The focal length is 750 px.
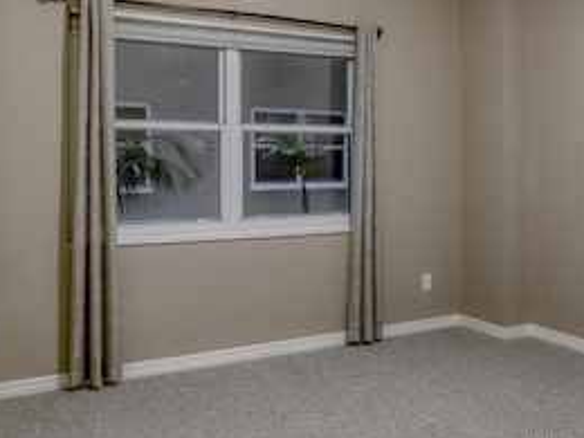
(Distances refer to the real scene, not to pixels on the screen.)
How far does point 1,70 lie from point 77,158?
556 millimetres

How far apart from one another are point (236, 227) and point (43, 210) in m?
1.05

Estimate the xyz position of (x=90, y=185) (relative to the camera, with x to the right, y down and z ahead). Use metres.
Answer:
(-1.00, -0.19, 4.01)

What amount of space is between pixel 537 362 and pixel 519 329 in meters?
0.60

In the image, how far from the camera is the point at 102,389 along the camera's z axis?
407 centimetres

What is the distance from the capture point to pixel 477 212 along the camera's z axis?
494cm

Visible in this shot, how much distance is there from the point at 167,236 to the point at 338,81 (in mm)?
1484

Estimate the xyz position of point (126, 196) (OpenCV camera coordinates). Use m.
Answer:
(-0.90, -0.14, 4.40)

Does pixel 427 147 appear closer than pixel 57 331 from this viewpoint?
No

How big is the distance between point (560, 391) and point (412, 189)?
1746 millimetres

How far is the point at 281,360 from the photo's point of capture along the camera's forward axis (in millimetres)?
4475

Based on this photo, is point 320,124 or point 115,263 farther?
point 320,124

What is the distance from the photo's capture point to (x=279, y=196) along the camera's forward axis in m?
4.79

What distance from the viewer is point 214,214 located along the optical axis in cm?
457

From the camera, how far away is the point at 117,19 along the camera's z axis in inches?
162

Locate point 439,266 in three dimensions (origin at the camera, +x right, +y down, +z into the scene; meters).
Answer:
(1.03, 0.32, 5.09)

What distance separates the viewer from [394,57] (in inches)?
189

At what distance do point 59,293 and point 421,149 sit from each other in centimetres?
235

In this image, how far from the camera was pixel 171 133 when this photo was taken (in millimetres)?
4460

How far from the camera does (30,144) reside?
3993mm
